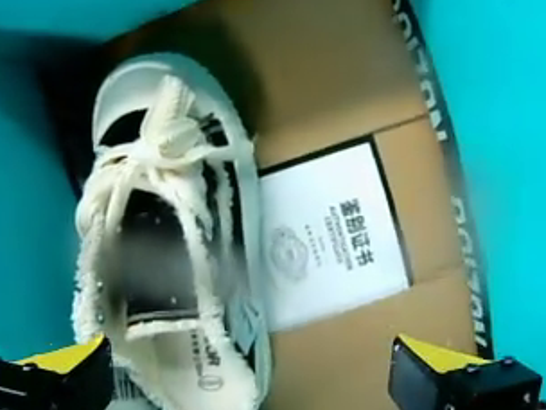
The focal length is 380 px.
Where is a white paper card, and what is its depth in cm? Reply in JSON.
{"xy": [334, 259], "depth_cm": 26.2}
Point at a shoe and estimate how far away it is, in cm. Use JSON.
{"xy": [171, 205], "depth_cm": 20.5}
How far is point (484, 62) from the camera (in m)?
0.16
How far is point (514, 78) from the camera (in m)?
0.14
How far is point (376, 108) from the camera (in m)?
0.25
